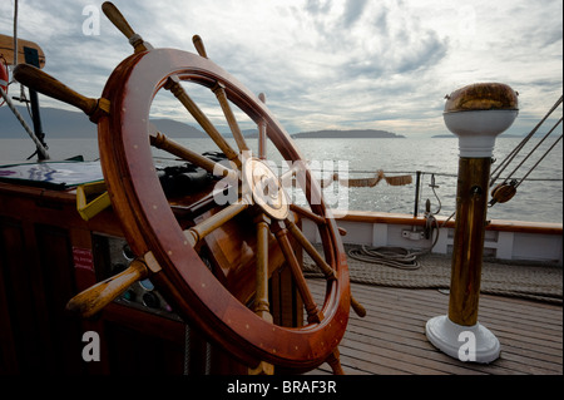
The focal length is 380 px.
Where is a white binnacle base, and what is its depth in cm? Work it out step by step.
Position in the image: (463, 340)
Endpoints: (425, 327), (499, 352)
Span in the image = √((499 - 425)² + (352 - 327)²) = 78 px
True span ≈ 37.7 cm
Depth = focal length · true span / span in the image = 380 · 37.7 / 78 = 183.7 cm
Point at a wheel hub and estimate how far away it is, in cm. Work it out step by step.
Position in the image: (265, 188)
Endpoints: (247, 159), (285, 218)
Span in the image = √((285 - 247)² + (218 - 159)²) = 70 px
True span ≈ 21.6 cm
Depth = focal length · true span / span in the image = 380 · 21.6 / 70 = 117.3 cm
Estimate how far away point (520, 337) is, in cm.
196.1
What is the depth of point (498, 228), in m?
2.917
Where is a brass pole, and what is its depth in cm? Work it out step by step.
Position in the image: (469, 240)
Endpoints: (463, 325), (475, 158)
Span in the image = √((475 - 463)² + (325 - 158)²) = 167 px
True span ≈ 78.6 cm
Depth = focal length · true span / span in the image = 380 · 78.6 / 167 = 178.9 cm
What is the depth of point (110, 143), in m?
0.820
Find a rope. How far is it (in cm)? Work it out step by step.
Position in the image: (386, 256)
Endpoints: (349, 251), (419, 263)
Span in the image = √((419 - 349)² + (263 - 251)²) = 71 px
True span ≈ 56.0 cm
Depth = focal length · true span / span in the image = 380 · 56.0 / 71 = 299.7 cm
